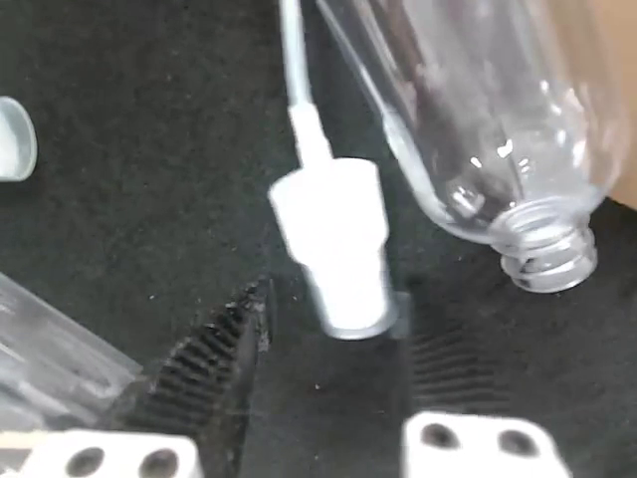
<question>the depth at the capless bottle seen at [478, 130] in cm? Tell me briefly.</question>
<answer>About 8.4 centimetres from the camera.</answer>
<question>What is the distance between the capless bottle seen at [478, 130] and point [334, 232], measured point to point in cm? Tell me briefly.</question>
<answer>Straight line: 3.8 centimetres.</answer>
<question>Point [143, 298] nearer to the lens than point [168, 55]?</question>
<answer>No</answer>
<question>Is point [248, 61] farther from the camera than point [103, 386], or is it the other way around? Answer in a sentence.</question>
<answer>Point [103, 386] is the farther one.</answer>
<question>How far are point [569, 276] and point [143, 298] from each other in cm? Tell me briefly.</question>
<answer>Looks like 10.2 centimetres.</answer>
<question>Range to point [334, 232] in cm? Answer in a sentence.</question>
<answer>Point [334, 232] sits about 10.4 centimetres away.</answer>
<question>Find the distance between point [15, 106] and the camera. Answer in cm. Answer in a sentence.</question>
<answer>Point [15, 106] sits about 10.1 centimetres away.</answer>
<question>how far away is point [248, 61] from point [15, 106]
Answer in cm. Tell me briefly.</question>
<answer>Roughly 5.3 centimetres.</answer>
